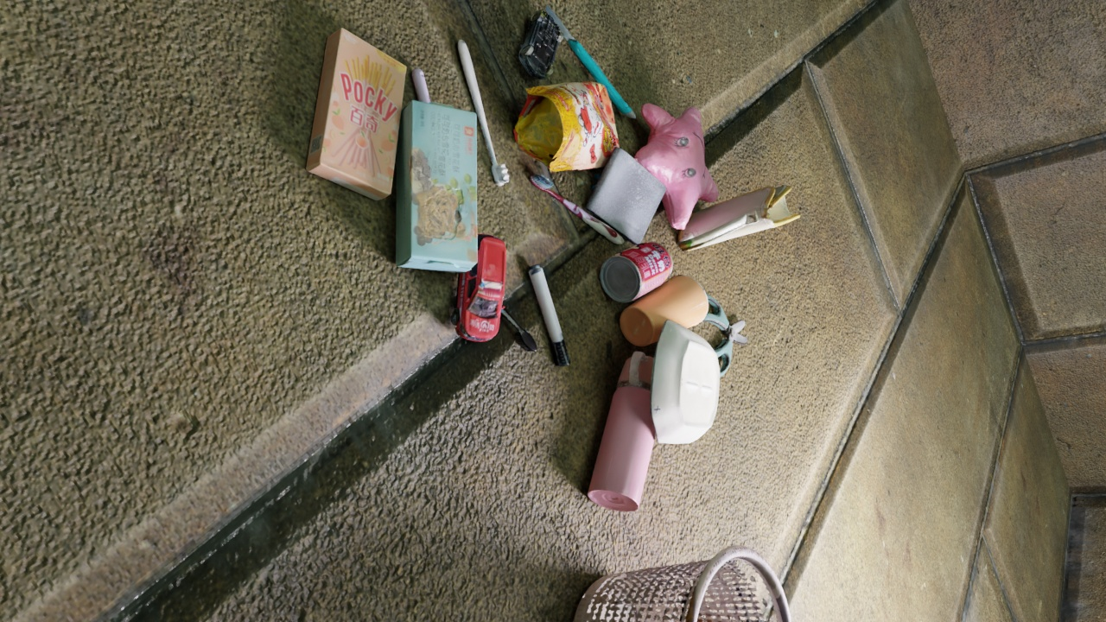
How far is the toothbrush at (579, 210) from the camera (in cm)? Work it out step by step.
Opposite edges: (530, 175), (623, 244)
True size parallel to the image plane ≈ 15.5 cm
Apparent size = √((623 − 530)² + (244 − 175)²) = 116 px
Focal length ≈ 790 px
Distance = focal length × true size ÷ apparent size = 790 × 15.5 ÷ 116 = 105.6 cm
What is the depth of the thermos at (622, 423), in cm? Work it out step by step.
Opposite edges: (651, 356), (611, 510)
True size parallel to the image plane ≈ 20.2 cm
Apparent size = √((651 − 611)² + (510 − 356)²) = 159 px
Distance = focal length × true size ÷ apparent size = 790 × 20.2 ÷ 159 = 100.4 cm
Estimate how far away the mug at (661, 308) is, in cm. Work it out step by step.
Opposite edges: (626, 339), (703, 289)
True size parallel to the image plane ≈ 13.0 cm
Apparent size = √((703 − 626)² + (339 − 289)²) = 92 px
Distance = focal length × true size ÷ apparent size = 790 × 13.0 ÷ 92 = 111.6 cm
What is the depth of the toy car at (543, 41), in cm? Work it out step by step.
Opposite edges: (551, 17), (527, 75)
True size parallel to the image plane ≈ 8.3 cm
Apparent size = √((551 − 527)² + (75 − 17)²) = 63 px
Distance = focal length × true size ÷ apparent size = 790 × 8.3 ÷ 63 = 104.1 cm
